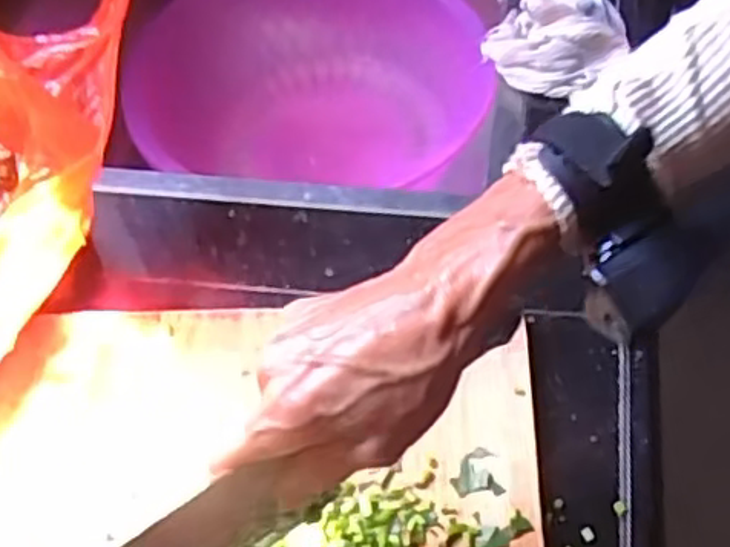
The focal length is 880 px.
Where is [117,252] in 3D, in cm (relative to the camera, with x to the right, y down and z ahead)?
(-16.6, -1.5, 63.7)

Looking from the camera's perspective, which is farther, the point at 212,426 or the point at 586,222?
the point at 212,426

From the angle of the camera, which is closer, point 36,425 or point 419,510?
point 419,510

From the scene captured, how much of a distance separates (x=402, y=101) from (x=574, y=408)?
21.02 inches

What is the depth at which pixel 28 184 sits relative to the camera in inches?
22.15

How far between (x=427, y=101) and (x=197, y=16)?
0.26 meters

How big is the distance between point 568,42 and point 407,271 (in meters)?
0.40

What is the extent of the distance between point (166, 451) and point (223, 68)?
572mm

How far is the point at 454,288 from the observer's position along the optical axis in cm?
34.2

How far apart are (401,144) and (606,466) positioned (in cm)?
54.1

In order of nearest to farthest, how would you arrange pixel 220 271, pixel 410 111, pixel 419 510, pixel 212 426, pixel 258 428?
pixel 258 428
pixel 419 510
pixel 212 426
pixel 220 271
pixel 410 111

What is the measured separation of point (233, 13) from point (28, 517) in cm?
62.3

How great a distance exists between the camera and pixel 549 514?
0.49m

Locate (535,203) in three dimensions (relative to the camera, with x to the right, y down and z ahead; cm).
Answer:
(6.8, -2.8, 34.3)

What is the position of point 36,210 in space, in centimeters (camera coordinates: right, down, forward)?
(-17.8, -3.5, 52.1)

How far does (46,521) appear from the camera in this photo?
0.51m

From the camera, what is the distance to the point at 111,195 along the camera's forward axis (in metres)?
0.67

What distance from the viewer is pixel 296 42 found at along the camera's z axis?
3.300ft

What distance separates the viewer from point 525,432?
0.51m

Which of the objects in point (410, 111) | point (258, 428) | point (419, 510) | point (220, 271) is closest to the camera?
point (258, 428)

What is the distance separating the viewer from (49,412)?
0.55 meters

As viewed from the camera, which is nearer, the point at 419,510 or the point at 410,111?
the point at 419,510

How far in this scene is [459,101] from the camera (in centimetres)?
86.5
